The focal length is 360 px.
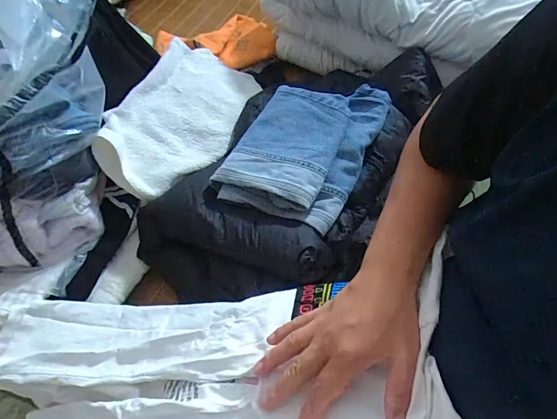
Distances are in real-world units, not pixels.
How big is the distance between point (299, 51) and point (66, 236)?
59.0 cm

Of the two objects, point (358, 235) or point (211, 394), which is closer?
point (211, 394)

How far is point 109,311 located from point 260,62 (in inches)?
25.01

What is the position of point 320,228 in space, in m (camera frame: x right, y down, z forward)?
(0.057, 0.025, 0.485)

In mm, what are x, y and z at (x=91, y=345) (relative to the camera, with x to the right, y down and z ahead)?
(-232, 169, 479)

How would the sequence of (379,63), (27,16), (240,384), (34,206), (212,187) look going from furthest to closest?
1. (379,63)
2. (212,187)
3. (34,206)
4. (240,384)
5. (27,16)

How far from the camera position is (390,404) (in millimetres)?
286

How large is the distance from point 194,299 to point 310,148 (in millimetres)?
285

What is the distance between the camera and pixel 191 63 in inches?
27.10

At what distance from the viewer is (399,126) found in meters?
0.567

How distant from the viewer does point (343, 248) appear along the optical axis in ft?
1.664

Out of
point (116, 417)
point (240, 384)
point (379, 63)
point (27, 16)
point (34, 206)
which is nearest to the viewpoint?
point (27, 16)

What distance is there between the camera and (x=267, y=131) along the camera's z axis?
22.43 inches

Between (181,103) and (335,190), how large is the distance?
32.4cm

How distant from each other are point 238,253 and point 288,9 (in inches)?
21.11

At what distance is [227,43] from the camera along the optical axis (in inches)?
33.43

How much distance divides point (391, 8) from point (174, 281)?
0.602m

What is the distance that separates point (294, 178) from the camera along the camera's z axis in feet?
1.619

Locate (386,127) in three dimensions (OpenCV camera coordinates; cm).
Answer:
(17.5, -13.2, 56.5)

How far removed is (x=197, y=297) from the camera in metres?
0.558

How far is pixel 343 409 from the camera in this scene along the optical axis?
31.0cm
